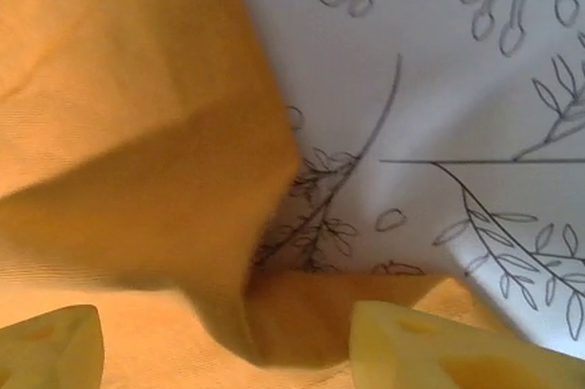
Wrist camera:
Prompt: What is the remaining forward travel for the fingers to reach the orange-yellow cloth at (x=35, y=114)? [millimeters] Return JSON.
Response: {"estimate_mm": 58}

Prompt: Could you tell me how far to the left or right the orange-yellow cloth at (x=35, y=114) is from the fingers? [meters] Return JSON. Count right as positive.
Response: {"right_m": -0.050}

